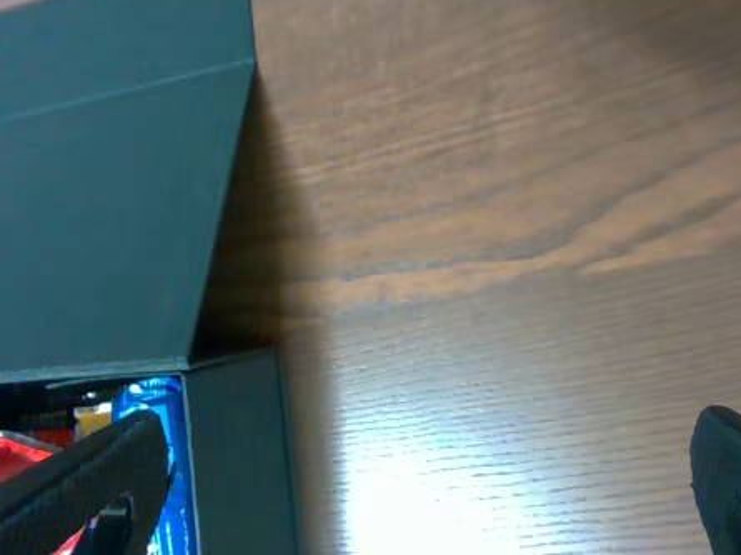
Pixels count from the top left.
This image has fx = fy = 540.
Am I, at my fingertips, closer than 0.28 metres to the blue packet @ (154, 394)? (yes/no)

yes

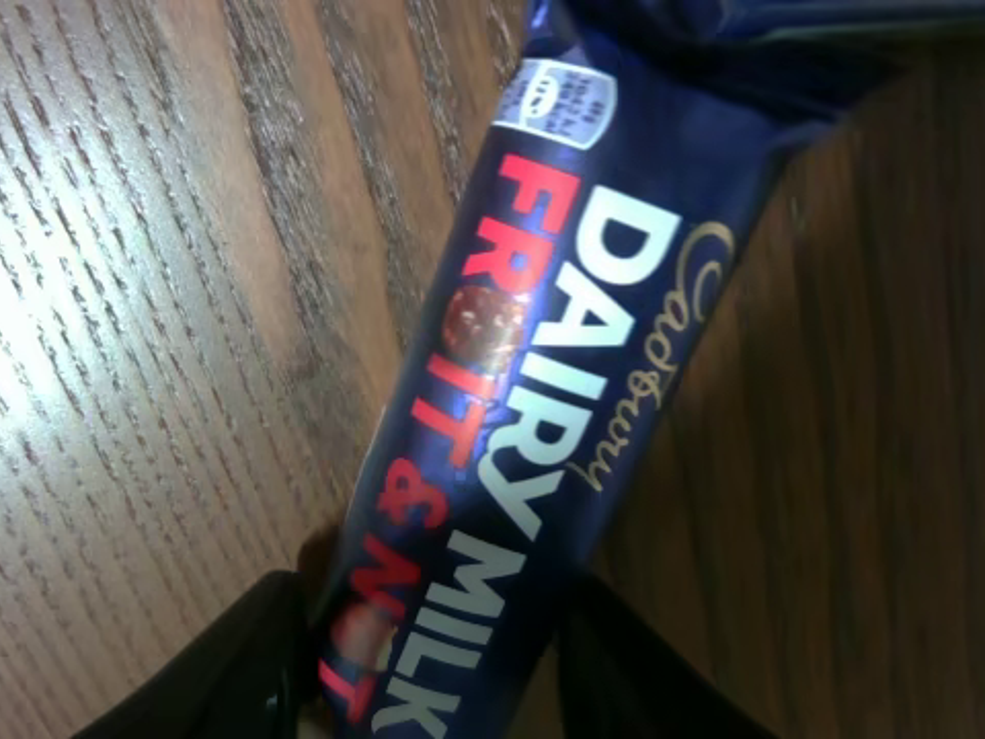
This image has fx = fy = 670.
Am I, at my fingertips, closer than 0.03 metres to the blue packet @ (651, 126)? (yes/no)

no

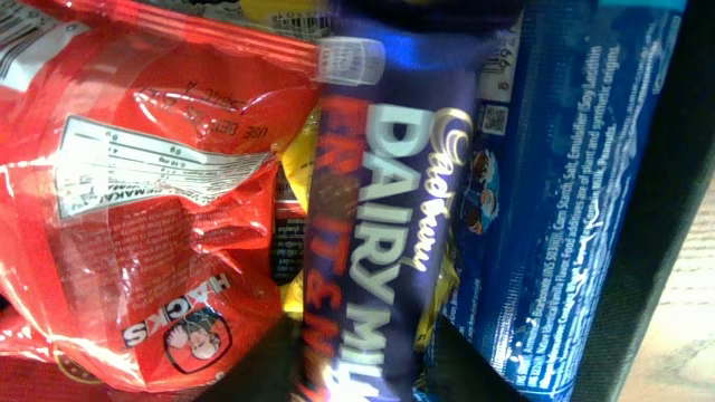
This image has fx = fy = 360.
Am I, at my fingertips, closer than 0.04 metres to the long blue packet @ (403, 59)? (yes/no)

no

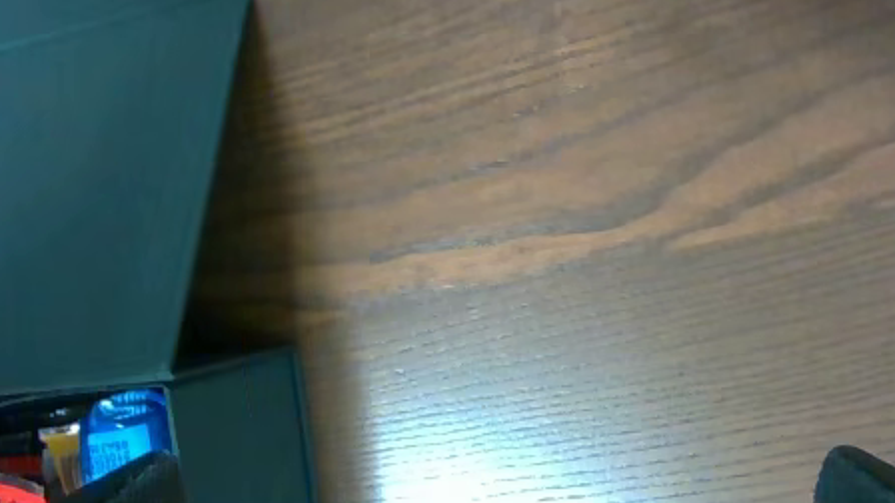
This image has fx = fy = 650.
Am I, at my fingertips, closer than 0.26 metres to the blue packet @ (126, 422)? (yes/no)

yes

